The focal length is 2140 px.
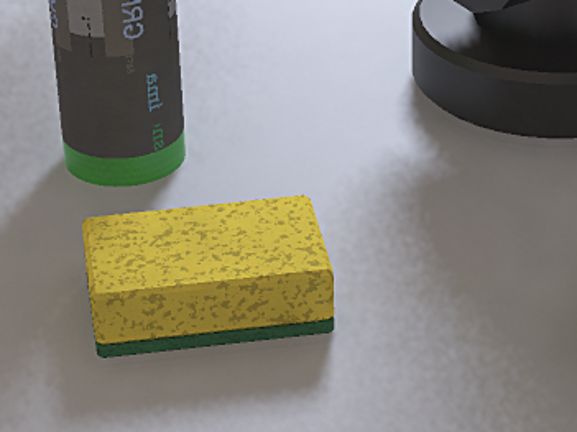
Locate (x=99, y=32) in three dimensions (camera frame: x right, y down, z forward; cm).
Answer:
(-8.4, -8.2, 95.1)

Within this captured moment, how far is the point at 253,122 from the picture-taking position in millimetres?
1041

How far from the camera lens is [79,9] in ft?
3.108

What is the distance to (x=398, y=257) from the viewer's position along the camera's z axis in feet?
3.059

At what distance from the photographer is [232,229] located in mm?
898

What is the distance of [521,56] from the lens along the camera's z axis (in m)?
1.014

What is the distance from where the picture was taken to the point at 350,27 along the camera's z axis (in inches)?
44.35

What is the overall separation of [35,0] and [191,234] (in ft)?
1.034

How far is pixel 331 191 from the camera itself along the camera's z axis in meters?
0.982

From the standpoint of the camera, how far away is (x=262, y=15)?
1.142 metres

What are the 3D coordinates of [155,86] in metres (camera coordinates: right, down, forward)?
(-0.061, -0.059, 0.972)
